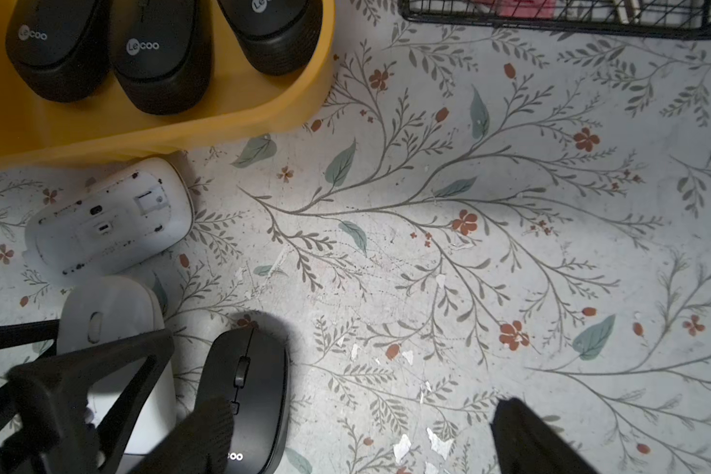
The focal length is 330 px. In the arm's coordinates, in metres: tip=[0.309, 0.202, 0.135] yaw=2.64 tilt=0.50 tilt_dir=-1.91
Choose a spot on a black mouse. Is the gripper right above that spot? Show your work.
Black mouse: pixel (245, 403)
Going straight down, the gripper lands at: (383, 314)
Error right in the image ≈ -0.085 m
Error up in the image ≈ -0.049 m
Image right, in the arm's axes = (cos(yaw), sin(yaw)) = (cos(2.64), sin(2.64)) = (-0.877, 0.481)
Image up, in the arm's axes = (-sin(yaw), cos(yaw)) = (-0.481, -0.877)
Move = error right * image right + error up * image up = -0.085 * (-0.877, 0.481) + (-0.049) * (-0.481, -0.877) = (0.098, 0.002) m
New position = tip + move = (0.309, 0.202) + (0.098, 0.002) = (0.407, 0.204) m
Length of the move = sqrt(0.098^2 + 0.002^2) = 0.098 m
Lined up (within 0.02 m)? 0.098 >= 0.02, so no
